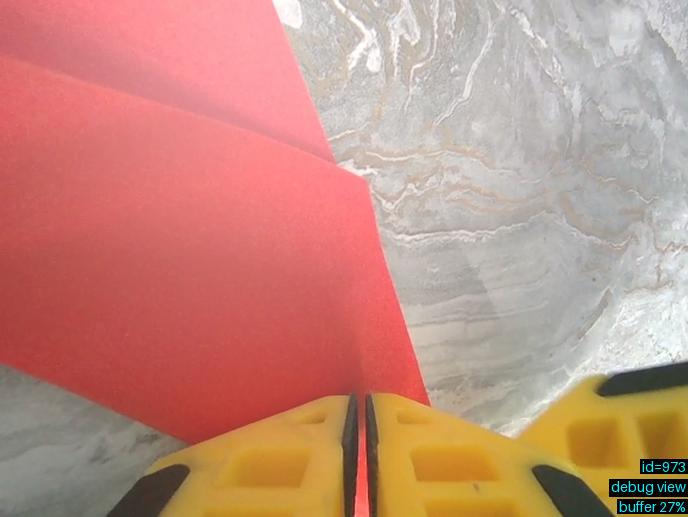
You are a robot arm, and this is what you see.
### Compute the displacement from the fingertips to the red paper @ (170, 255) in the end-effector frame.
Left: 2.7cm, up: 4.2cm and back: 1.0cm.

